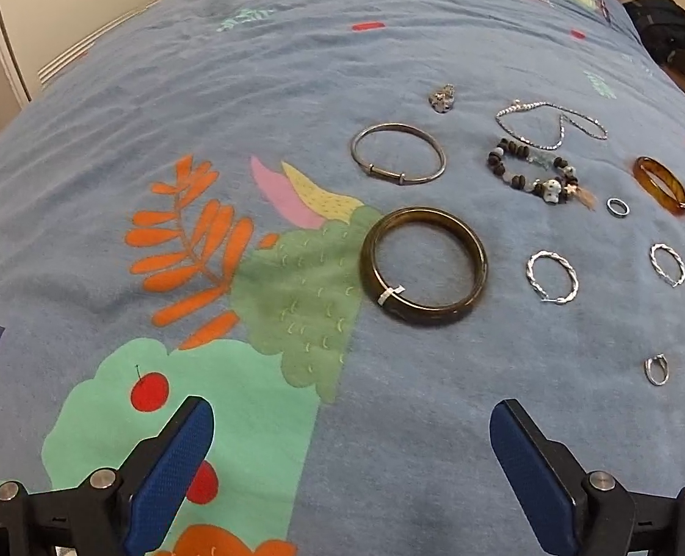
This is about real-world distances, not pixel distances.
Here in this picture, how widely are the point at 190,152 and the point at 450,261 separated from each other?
20.6 centimetres

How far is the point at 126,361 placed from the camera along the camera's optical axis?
17.9 centimetres

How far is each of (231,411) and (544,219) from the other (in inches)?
9.29

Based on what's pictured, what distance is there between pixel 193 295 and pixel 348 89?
0.230 metres

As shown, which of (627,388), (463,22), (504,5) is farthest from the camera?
(504,5)

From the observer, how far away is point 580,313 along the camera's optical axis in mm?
200

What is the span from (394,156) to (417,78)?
137 millimetres

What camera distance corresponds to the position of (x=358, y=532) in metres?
0.137

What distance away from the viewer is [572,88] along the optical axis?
1.226ft

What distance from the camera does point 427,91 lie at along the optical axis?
1.049 ft

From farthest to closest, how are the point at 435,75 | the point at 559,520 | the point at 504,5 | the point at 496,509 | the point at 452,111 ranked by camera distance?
the point at 504,5 → the point at 435,75 → the point at 452,111 → the point at 496,509 → the point at 559,520

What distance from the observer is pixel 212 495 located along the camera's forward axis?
0.467 ft

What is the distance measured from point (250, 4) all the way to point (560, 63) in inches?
19.60

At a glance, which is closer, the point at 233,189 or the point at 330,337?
the point at 330,337

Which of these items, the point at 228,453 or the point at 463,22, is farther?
the point at 463,22

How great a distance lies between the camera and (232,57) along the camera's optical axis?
35.3 centimetres

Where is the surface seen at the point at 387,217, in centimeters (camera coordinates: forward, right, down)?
(22.2, 2.7, -3.6)

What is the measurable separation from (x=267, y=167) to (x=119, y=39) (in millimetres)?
506

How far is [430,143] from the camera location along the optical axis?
275 millimetres

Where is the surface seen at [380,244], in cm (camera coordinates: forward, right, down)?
(22.1, 2.2, -2.0)

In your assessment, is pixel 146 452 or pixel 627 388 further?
pixel 627 388

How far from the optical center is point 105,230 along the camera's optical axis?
22.5 centimetres

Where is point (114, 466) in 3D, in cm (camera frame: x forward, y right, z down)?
(14.5, -11.4, 9.2)
